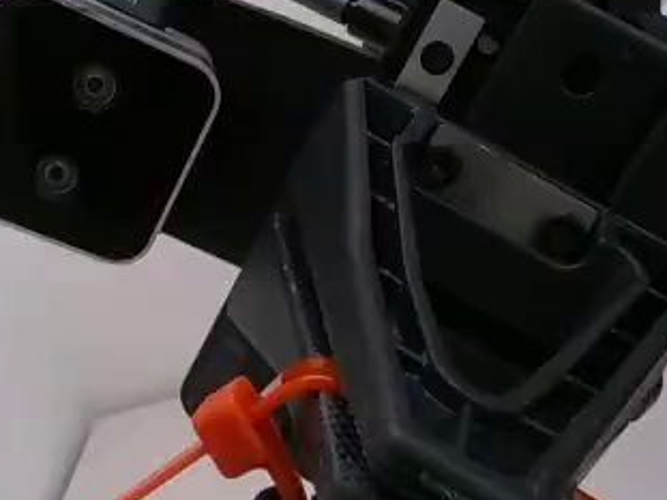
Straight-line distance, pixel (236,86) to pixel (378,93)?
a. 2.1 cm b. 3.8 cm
b
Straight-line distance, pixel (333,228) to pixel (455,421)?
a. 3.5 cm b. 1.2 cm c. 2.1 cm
a
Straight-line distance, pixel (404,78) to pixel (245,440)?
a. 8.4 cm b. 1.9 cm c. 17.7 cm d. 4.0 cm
a
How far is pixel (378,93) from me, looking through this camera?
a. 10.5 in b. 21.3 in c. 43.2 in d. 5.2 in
d
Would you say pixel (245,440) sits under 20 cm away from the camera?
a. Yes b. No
a
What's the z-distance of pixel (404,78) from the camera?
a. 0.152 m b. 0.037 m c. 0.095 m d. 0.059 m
a
